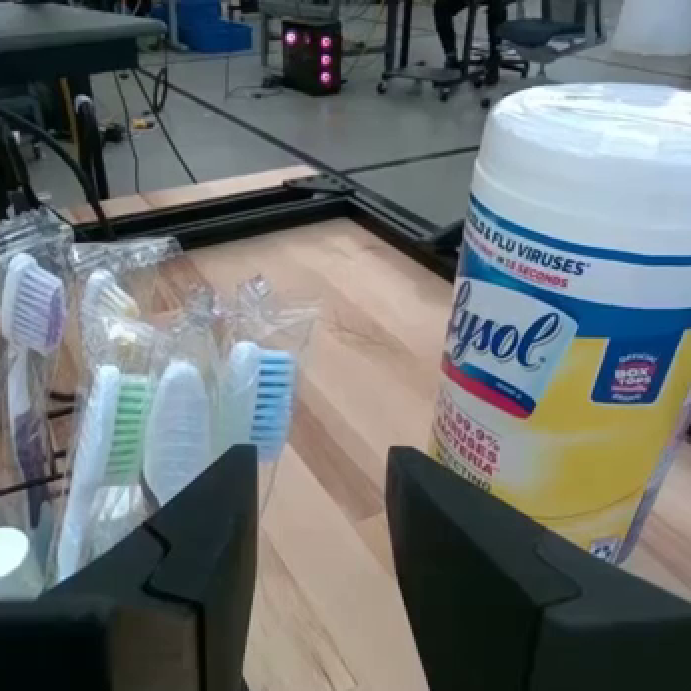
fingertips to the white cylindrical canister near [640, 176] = 15.9 centimetres
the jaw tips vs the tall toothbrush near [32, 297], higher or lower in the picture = lower
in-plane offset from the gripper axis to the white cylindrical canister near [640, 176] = right: 10.7 centimetres; up: 3.9 centimetres
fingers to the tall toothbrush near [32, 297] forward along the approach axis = 8.5 centimetres
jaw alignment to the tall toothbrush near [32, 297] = left: 7.6 centimetres; up: 0.7 centimetres
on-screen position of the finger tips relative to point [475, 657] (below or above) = above
